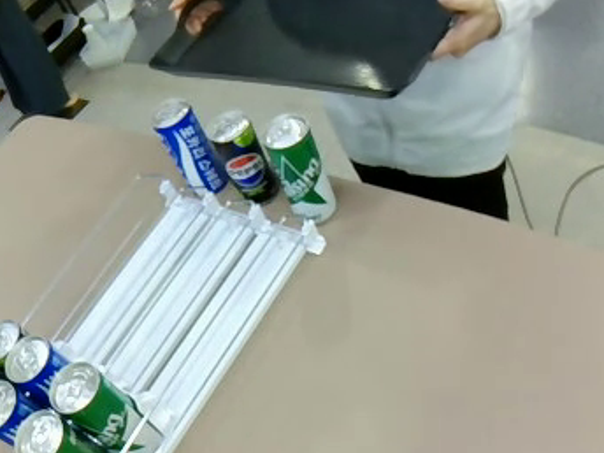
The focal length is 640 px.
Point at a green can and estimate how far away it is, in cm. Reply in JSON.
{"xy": [85, 397], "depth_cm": 54.1}
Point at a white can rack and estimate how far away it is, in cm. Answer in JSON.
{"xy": [178, 271], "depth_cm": 76.8}
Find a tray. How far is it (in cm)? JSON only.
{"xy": [337, 25], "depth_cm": 67.4}
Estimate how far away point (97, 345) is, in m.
0.75
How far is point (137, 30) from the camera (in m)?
2.97
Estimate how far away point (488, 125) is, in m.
0.88
